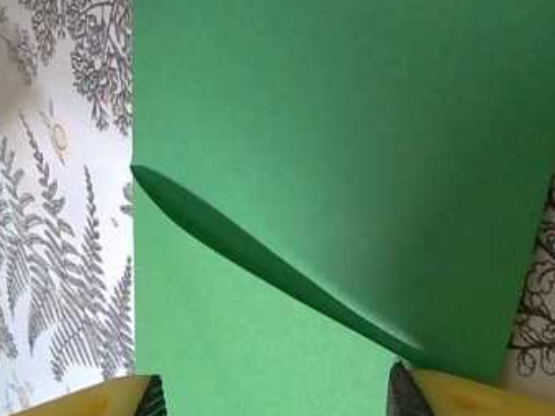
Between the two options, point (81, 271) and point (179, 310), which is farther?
point (81, 271)

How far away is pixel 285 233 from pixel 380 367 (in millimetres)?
28

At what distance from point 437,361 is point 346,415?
26 millimetres

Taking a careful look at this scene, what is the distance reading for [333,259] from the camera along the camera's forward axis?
110 mm

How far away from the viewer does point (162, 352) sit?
16.7cm

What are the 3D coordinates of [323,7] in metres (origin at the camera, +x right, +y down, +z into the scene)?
(0.007, -0.031, 0.097)

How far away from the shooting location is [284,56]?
106 millimetres

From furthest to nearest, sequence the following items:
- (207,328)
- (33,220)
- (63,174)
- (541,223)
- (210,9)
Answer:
(33,220) > (63,174) > (207,328) > (210,9) > (541,223)

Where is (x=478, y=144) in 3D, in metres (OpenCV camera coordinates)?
(0.026, -0.008, 0.084)

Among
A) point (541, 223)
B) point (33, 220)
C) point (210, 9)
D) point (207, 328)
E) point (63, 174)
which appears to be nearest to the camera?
point (541, 223)

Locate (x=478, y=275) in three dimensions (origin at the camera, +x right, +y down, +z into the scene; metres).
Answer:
(0.028, 0.009, 0.089)

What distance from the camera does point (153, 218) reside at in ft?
0.503

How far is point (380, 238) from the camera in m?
0.101

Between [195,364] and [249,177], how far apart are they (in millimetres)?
56

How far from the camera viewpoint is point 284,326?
4.91 inches

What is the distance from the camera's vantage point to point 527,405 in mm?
78

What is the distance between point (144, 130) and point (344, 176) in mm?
61

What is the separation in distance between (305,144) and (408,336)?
0.115ft

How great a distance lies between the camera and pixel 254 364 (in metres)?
0.136

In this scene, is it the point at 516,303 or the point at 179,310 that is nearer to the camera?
the point at 516,303

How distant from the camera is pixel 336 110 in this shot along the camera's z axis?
101 mm

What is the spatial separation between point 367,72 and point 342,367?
2.06 inches

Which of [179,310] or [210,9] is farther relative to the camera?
[179,310]
